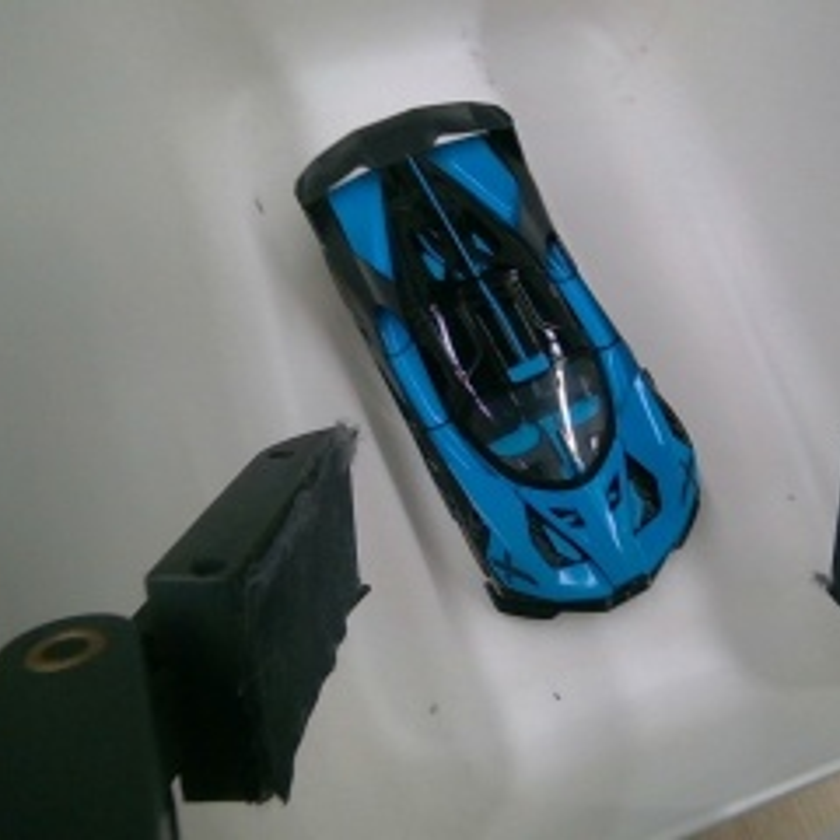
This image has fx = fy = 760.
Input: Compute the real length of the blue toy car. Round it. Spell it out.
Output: Fifteen centimetres.
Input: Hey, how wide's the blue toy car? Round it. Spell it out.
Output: Six centimetres.
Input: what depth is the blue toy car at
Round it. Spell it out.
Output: Twenty centimetres.
